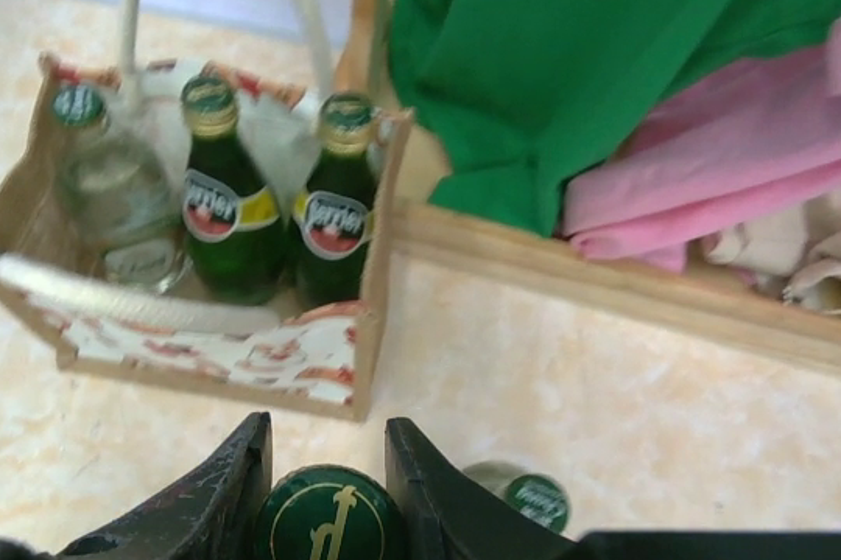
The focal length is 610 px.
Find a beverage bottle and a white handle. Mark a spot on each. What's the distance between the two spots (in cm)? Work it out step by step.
Beverage bottle: at (116, 193), depth ≈ 34.9 cm
White handle: at (309, 19), depth ≈ 29.0 cm
Gap in the image plane ≈ 13.4 cm
Depth gap = 34.9 − 29.0 = 5.9 cm
Total distance = √(gap in the image plane² + depth gap²) = √(13.4² + 5.9²) = 14.6 cm
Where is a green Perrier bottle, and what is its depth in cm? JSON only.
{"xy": [329, 540], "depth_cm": 9.8}
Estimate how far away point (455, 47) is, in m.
0.44
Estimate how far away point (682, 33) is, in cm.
26.4
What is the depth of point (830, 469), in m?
0.43
